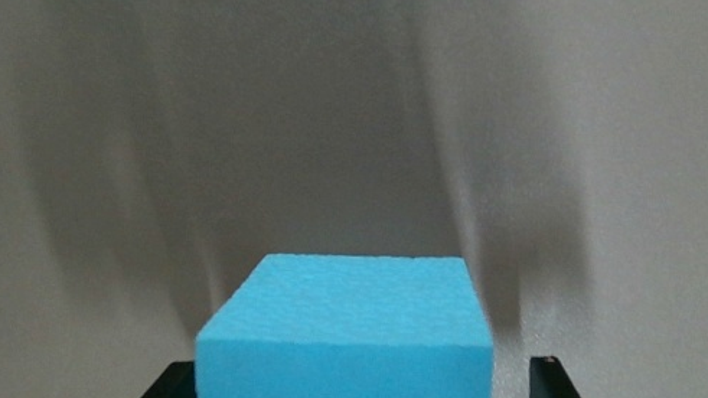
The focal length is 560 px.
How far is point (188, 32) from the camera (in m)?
0.15
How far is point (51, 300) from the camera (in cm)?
16.5
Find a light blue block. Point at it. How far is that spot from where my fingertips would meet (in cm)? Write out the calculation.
Where the fingertips would meet: pixel (367, 365), depth ≈ 16.4 cm
Light blue block: pixel (345, 368), depth ≈ 10.6 cm
Ahead = object depth − fingertip depth = 10.6 − 16.4 = -5.8 cm
Right of the fingertips ≈ 0.0 cm
Down from the fingertips ≈ -2.0 cm
Straight-line distance = √(ahead² + right² + down²) = √((-5.8)² + 0.0² + (-2.0)²) = 6.1 cm
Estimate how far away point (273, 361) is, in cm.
10.6
